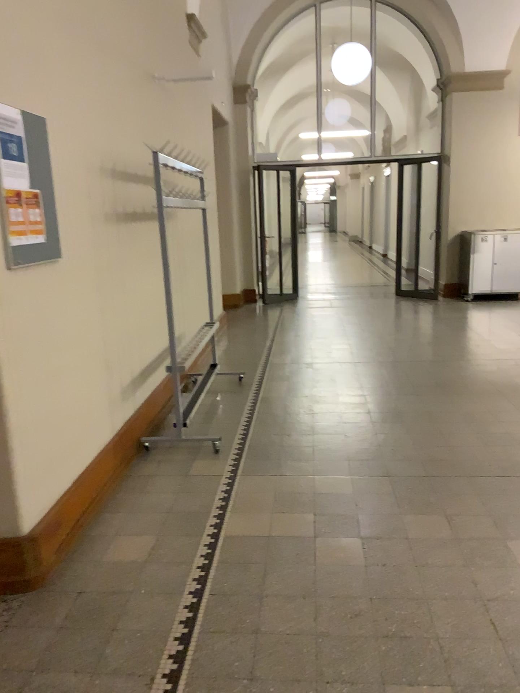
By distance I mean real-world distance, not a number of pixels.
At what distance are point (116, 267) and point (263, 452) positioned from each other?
1.39 m

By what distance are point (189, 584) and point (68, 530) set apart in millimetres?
638

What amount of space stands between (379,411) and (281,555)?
1.83 metres

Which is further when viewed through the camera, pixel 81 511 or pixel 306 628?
pixel 81 511

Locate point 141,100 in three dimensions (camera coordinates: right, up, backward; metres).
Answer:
(-0.79, 1.60, -3.86)

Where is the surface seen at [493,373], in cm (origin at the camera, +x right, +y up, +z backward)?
(193, -29, -477)

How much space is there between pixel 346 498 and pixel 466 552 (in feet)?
2.12

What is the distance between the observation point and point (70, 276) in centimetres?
268

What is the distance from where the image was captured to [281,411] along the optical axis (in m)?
4.13

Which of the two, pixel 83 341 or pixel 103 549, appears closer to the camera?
pixel 103 549

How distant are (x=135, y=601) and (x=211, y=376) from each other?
2904mm

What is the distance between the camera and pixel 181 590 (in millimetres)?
2203

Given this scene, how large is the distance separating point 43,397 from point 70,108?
1359 mm

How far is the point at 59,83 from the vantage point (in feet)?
8.50

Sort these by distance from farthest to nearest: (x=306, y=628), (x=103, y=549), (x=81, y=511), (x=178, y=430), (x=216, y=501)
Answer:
1. (x=178, y=430)
2. (x=216, y=501)
3. (x=81, y=511)
4. (x=103, y=549)
5. (x=306, y=628)

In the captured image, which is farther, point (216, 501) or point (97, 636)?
point (216, 501)

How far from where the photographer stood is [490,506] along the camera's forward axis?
271 cm

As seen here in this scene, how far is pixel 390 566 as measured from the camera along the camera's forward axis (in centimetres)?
230

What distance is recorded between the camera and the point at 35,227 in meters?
2.30

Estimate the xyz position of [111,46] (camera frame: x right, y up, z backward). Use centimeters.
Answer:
(-84, 167, -329)

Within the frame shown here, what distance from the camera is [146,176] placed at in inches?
153

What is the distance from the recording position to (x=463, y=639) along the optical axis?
1.90 m

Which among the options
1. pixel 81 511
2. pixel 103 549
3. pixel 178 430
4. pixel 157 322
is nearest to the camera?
pixel 103 549
